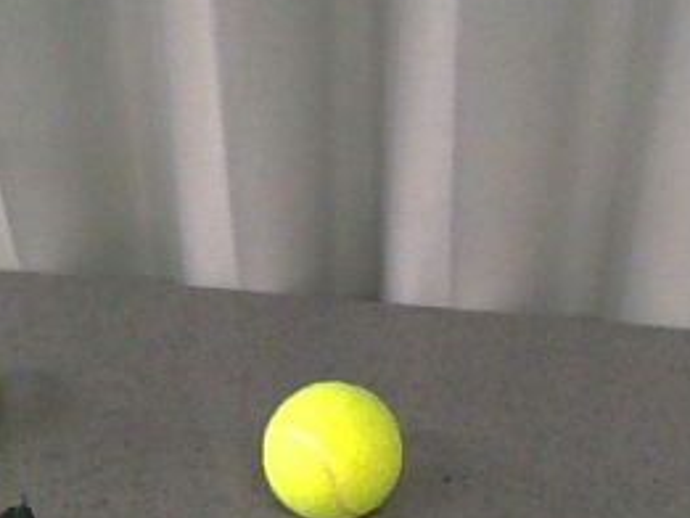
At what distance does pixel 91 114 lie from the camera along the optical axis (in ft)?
2.383

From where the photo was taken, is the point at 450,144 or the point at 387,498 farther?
the point at 450,144

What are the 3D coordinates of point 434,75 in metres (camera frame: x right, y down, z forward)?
(0.054, -0.109, 0.635)

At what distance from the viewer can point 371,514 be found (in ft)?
1.732

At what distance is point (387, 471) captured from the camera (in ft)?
1.669

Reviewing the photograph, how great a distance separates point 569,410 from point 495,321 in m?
0.111

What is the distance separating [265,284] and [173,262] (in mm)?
75

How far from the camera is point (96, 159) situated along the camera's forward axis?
743 millimetres

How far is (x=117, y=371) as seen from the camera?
64.5cm

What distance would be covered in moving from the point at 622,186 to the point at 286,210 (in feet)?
0.728

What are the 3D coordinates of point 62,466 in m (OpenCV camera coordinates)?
(-0.151, 0.111, 0.563)

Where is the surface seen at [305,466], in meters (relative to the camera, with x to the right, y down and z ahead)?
(-0.019, 0.098, 0.495)

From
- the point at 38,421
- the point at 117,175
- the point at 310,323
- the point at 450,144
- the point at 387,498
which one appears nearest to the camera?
the point at 387,498

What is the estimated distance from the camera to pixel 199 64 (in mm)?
658

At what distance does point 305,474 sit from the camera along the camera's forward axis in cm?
49.5

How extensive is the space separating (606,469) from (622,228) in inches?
7.66

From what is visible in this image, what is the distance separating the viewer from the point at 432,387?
2.076 ft

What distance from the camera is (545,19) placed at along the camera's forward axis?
24.58 inches

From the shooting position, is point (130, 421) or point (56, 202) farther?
point (56, 202)

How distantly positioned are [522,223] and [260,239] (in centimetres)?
17.6

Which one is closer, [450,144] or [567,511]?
[567,511]

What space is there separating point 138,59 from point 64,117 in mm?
67

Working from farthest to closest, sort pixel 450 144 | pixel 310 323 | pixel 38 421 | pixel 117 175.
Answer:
pixel 117 175
pixel 310 323
pixel 450 144
pixel 38 421
